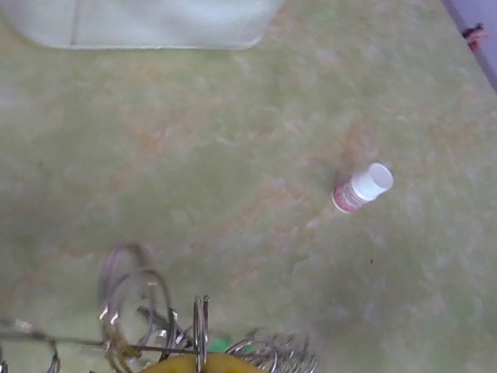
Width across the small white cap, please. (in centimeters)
3.2
